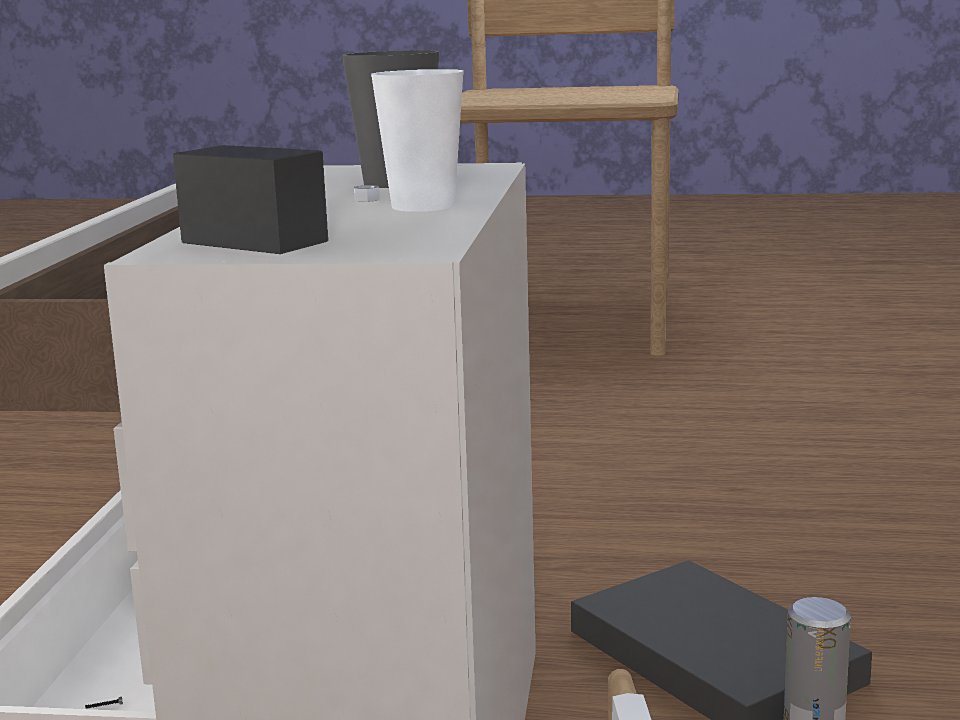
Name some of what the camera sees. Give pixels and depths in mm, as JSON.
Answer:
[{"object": "nut", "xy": [366, 193], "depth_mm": 989}]

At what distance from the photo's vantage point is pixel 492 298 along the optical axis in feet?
3.04

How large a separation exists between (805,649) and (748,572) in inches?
15.29

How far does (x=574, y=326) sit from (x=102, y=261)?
1.66 meters

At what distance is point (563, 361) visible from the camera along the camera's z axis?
234.4 cm

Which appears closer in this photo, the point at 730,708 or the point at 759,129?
the point at 730,708

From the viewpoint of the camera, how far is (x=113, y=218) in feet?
3.38

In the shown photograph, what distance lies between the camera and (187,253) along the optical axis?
813mm

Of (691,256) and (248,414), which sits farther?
(691,256)

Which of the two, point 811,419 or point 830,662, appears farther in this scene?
point 811,419

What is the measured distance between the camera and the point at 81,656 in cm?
111.8

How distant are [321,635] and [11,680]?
32.2cm

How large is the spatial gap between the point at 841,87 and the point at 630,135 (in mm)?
670

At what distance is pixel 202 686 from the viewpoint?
0.86 m

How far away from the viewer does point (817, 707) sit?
3.628 feet

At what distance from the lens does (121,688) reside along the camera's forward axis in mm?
1063

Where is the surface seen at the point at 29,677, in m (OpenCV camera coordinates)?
(-0.365, 0.257, 1.035)

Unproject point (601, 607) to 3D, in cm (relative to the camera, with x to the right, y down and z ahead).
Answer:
(12.7, 25.8, 133.2)
